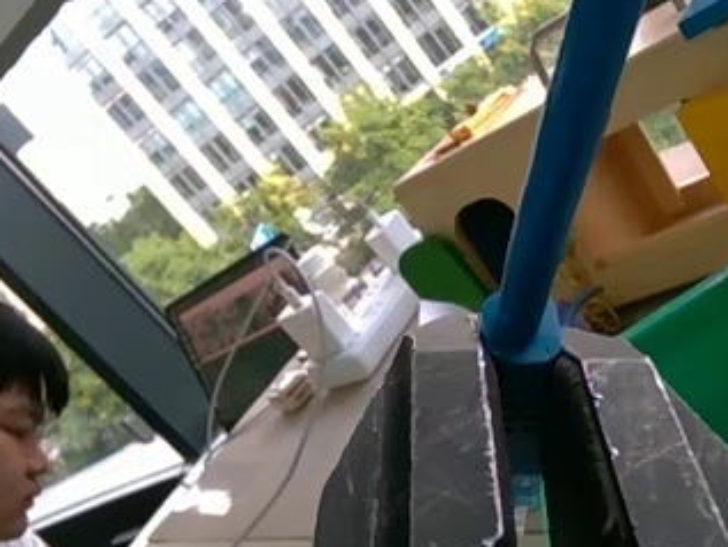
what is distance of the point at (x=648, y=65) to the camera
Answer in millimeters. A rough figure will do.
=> Approximately 481 millimeters
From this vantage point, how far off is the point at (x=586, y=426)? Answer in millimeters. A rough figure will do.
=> Approximately 78 millimeters
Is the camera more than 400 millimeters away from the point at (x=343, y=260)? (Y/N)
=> Y
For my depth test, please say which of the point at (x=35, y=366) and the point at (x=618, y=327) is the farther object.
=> The point at (x=35, y=366)
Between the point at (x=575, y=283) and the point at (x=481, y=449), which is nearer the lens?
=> The point at (x=481, y=449)
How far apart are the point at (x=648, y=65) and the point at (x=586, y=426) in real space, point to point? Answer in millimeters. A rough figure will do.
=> Approximately 443 millimeters
